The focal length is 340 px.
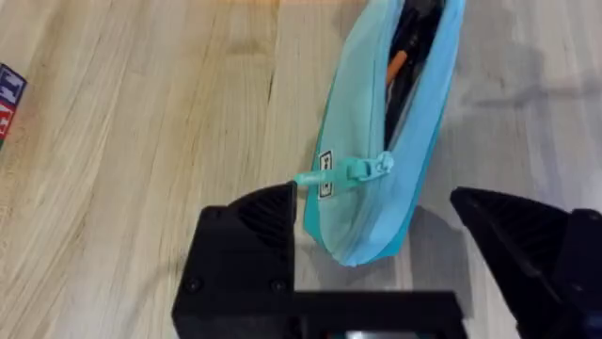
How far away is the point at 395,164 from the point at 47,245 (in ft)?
0.890

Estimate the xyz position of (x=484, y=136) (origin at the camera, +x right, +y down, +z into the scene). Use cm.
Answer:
(16.4, -3.3, 30.1)

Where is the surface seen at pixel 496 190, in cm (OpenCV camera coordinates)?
(16.4, 1.4, 28.4)

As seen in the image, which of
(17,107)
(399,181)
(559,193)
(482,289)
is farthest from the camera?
(17,107)

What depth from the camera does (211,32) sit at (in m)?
0.340

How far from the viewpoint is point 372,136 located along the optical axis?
19.9cm

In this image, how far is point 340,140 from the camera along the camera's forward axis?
22.9 cm

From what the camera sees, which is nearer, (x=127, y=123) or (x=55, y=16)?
(x=127, y=123)

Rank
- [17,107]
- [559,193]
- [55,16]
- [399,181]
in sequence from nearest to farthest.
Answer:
[399,181], [559,193], [17,107], [55,16]

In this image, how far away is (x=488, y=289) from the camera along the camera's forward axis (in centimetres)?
25.8

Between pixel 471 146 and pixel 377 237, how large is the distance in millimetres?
136

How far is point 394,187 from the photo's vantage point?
22.3cm

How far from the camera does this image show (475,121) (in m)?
0.306

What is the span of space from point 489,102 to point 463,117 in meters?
0.031

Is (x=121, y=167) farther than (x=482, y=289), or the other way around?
(x=121, y=167)

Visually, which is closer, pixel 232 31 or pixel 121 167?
pixel 121 167

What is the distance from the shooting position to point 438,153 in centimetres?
29.5

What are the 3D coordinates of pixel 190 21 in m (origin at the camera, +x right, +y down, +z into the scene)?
(-0.108, -0.153, 0.345)

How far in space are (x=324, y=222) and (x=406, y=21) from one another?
0.182 m

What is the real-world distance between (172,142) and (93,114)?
0.080 metres

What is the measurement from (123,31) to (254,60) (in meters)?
0.136

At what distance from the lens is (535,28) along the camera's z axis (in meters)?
0.340

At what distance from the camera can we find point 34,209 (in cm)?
28.0
